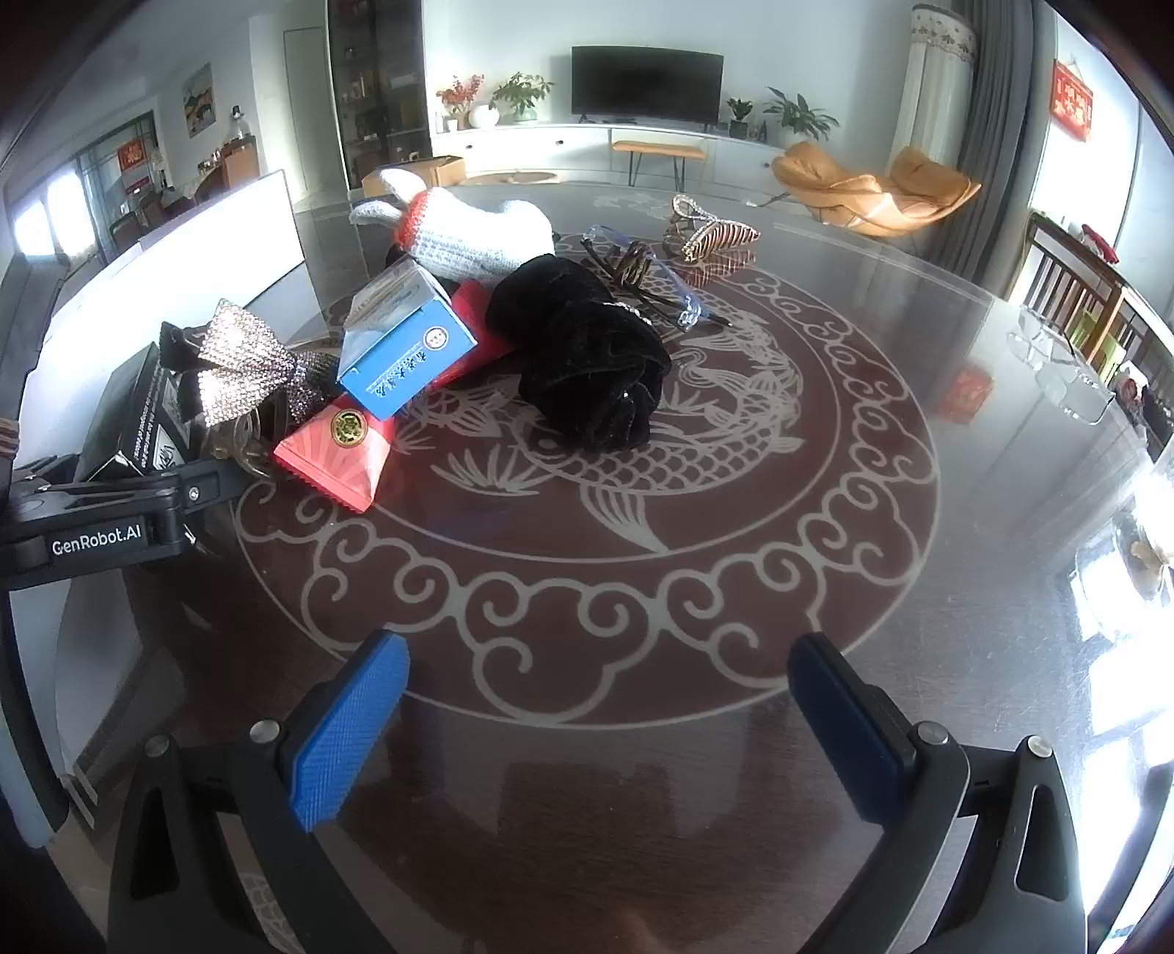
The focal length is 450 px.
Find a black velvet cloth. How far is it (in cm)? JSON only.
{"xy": [596, 362], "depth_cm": 14.4}
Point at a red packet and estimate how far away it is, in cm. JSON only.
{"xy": [340, 448], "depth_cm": 14.2}
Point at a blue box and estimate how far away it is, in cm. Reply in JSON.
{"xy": [401, 332], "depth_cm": 11.8}
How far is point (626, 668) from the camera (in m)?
0.12
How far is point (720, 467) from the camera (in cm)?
16.1
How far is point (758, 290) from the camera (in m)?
0.26
